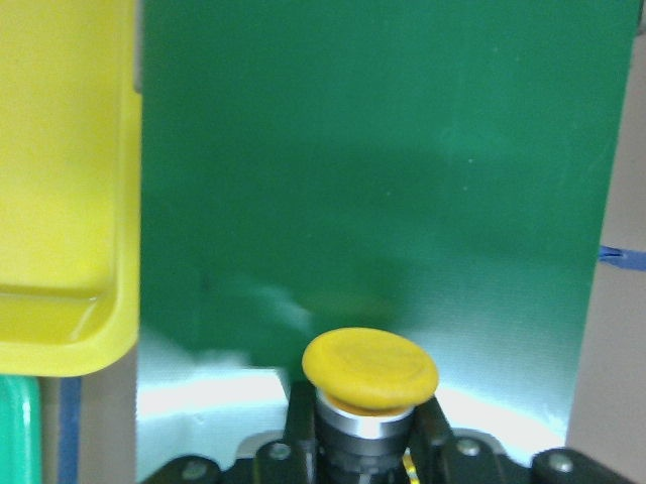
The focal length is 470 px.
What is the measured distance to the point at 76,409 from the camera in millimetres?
220

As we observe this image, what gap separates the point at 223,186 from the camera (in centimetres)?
14.4

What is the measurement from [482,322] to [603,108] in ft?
0.261

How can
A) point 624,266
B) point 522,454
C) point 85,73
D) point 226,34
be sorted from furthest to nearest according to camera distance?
point 624,266 → point 85,73 → point 522,454 → point 226,34

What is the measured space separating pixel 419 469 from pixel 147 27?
5.86 inches

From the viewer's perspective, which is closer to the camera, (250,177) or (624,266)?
(250,177)

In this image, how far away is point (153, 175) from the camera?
141mm

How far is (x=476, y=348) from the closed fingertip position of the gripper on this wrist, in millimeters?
46

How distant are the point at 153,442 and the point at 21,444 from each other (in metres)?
0.087

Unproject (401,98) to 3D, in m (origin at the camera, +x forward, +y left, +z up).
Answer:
(0.144, -0.022, 0.044)

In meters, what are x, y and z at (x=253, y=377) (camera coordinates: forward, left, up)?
(0.154, 0.025, -0.046)

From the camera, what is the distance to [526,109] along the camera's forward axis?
148mm

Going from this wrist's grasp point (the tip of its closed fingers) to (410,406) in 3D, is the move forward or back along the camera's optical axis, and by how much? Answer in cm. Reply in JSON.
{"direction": "back", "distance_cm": 2.7}

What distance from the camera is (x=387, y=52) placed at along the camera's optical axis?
14.2cm

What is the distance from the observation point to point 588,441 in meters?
0.250

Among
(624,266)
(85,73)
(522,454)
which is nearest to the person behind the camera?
(522,454)

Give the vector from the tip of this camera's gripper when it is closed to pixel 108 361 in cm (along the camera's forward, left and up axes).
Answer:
(2.8, 9.9, 1.1)

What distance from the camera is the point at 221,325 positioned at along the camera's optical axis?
151 mm

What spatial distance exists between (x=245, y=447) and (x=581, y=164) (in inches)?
5.66

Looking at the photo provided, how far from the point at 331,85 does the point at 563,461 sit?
0.116m

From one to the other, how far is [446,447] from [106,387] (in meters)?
0.172

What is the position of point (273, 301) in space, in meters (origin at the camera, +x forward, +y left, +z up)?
(0.151, 0.018, -0.020)

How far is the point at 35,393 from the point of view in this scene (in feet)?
0.640

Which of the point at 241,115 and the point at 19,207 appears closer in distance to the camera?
the point at 241,115

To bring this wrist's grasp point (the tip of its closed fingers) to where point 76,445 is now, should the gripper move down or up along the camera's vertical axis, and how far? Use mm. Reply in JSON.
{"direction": "down", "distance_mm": 39}

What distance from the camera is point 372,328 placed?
0.156 meters

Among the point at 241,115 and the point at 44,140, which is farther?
the point at 44,140
